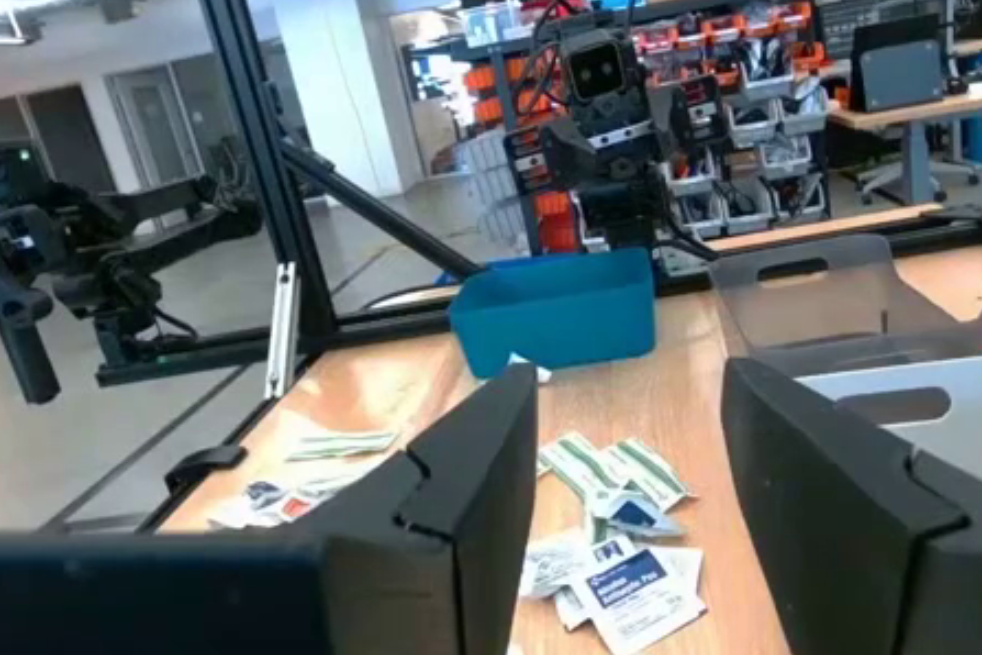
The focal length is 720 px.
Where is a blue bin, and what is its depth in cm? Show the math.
Location: (563, 313)
Endpoints: (453, 329), (653, 298)
Size in the image = √((653 − 453)² + (329 − 298)²) = 202 px
Physical size ≈ 17.5 cm
Depth = focal length × physical size ÷ size in the image = 720 × 17.5 ÷ 202 = 62.4 cm
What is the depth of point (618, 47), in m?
0.59
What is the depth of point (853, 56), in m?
2.10
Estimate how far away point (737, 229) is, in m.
2.25
